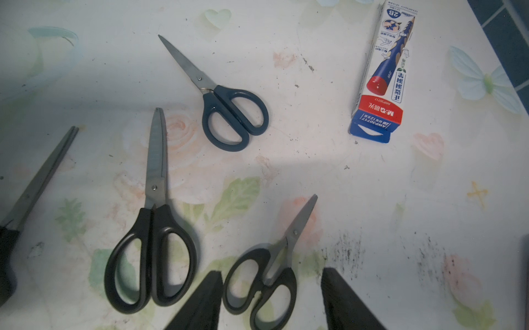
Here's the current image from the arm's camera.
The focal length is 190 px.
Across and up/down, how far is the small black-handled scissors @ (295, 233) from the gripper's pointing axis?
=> 2.6 cm right, 3.6 cm down
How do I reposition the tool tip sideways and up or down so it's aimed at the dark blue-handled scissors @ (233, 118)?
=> 3.5 cm left, 4.5 cm up
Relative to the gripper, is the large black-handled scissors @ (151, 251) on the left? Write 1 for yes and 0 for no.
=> 1
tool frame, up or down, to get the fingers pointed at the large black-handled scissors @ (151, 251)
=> Down
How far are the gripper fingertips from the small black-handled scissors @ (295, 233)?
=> Around 7.7 cm
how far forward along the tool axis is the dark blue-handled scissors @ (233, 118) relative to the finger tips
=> Around 13.2 cm
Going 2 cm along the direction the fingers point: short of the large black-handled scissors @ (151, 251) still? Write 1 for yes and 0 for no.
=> 1
